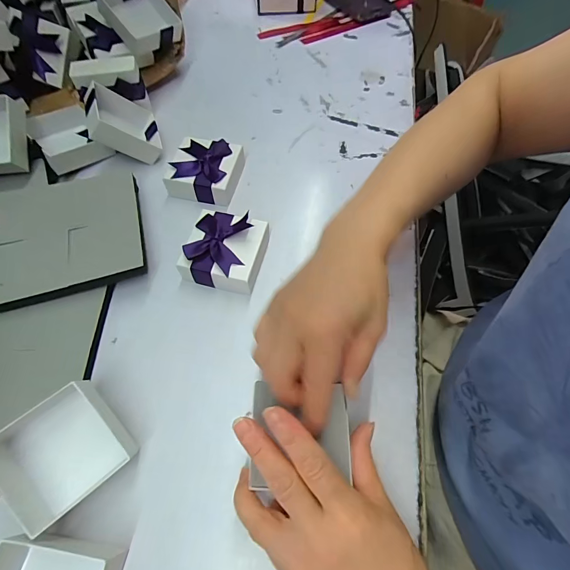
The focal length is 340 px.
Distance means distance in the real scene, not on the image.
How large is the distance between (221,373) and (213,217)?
0.149 m

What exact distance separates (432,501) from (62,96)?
614mm

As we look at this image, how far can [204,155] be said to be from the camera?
366mm

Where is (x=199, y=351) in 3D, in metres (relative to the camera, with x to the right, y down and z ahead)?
(-0.075, 0.059, 0.295)

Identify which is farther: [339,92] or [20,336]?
[339,92]

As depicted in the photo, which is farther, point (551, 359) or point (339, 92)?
point (339, 92)

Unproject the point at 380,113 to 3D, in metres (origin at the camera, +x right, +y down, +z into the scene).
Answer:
(0.129, -0.233, 0.458)

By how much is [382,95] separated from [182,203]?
0.326m

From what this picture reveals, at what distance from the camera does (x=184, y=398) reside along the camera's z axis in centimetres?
27.5

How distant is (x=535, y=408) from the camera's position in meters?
0.183

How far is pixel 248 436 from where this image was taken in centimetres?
20.3

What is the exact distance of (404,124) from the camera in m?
0.447

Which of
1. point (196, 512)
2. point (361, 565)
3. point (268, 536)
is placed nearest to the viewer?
point (361, 565)

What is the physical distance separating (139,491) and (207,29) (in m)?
0.628

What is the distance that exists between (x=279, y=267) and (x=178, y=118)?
0.878ft

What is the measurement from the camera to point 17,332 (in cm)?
28.4

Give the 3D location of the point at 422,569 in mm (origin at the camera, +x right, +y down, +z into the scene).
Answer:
(76, 159, 188)

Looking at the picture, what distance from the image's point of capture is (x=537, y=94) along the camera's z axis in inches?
9.11

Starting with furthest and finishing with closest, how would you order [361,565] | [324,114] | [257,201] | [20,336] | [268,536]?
[324,114] > [257,201] > [20,336] > [268,536] > [361,565]

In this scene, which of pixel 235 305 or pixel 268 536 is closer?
pixel 268 536

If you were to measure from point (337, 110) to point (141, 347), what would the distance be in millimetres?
386

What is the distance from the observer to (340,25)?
0.567m

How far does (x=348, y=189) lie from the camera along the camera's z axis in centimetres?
39.1
